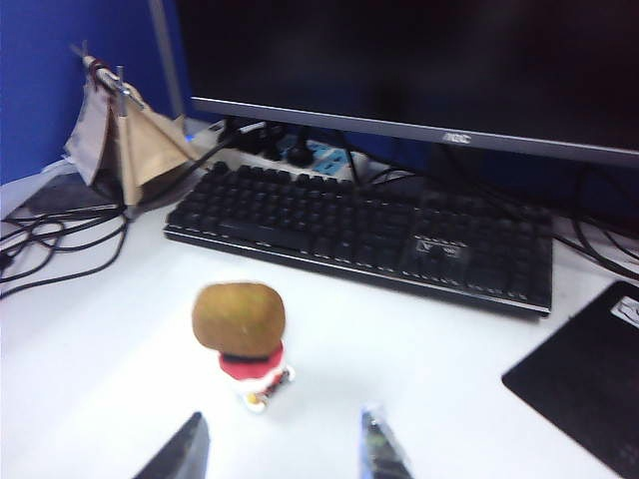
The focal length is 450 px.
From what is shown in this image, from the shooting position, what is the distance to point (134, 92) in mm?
528

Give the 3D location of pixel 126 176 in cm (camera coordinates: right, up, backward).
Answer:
(-23.7, 7.4, -54.3)

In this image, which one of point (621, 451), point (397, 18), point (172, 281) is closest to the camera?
point (621, 451)

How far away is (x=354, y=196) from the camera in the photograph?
1.782ft

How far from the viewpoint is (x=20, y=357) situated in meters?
0.416

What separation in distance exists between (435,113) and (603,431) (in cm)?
30.8

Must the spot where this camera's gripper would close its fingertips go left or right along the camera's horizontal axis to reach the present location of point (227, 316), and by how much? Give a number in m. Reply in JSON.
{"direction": "left", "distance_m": 0.059}

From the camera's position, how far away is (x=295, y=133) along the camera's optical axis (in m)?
0.683

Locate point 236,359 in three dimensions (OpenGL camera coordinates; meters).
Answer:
(-0.068, -0.093, -0.346)

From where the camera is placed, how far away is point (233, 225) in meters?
0.520

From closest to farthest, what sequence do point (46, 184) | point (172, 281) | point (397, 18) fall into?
point (397, 18) → point (172, 281) → point (46, 184)

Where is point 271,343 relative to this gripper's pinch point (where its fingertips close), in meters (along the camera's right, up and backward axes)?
(-0.030, -0.040, -0.234)

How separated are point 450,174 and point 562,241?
15.2 centimetres

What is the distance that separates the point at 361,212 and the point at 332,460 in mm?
269

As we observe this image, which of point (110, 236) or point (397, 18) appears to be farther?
point (110, 236)

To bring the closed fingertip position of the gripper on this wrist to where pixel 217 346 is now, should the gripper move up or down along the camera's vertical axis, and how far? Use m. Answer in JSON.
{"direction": "down", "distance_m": 0.041}

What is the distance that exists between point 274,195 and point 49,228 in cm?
28.8

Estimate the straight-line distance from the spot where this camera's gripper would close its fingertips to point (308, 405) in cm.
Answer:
29.5

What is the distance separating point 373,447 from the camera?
3.34 inches

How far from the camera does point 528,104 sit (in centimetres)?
41.5

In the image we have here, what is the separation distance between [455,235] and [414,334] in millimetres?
121

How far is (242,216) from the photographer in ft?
1.744

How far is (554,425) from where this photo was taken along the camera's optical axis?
35.6 cm

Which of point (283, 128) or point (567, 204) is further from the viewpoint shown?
point (283, 128)

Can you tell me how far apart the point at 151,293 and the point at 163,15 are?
47.0 cm

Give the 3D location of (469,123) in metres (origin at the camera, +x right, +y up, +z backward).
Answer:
(0.141, 0.112, -0.443)

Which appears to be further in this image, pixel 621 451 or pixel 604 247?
pixel 604 247
